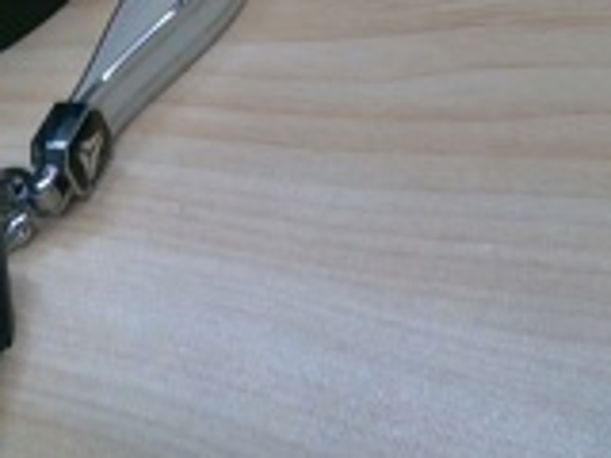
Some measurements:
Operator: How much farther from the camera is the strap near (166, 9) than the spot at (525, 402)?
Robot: Along the depth axis, the strap near (166, 9) lies beyond the spot at (525, 402) by 49 mm.
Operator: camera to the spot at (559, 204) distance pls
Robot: From where the picture was taken, the spot at (559, 204) is about 168 mm away.
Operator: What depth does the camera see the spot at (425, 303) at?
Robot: The spot at (425, 303) sits 157 mm from the camera.
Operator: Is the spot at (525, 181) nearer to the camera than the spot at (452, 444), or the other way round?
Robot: In the comparison between the spot at (452, 444) and the spot at (525, 181), the closer to the camera is the spot at (452, 444).
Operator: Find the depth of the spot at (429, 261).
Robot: The camera sees the spot at (429, 261) at a depth of 163 mm.
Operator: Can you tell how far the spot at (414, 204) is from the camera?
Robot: Looking through the camera, the spot at (414, 204) is about 172 mm away.
